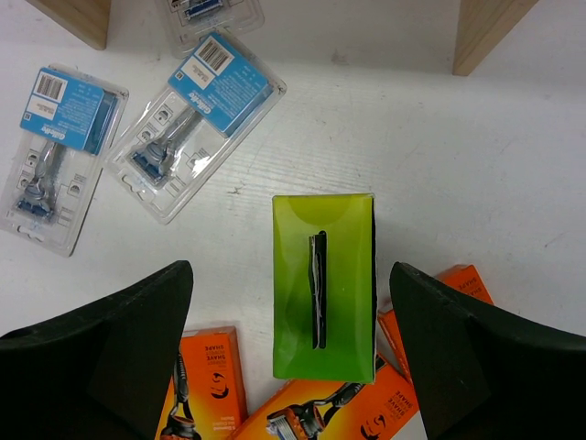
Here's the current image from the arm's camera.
- What are the components, in mm, of the vector that starts at the fingertips and ends at the orange pack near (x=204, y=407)? Use camera axes x right, y down, z forward.
= (-83, 168, 205)
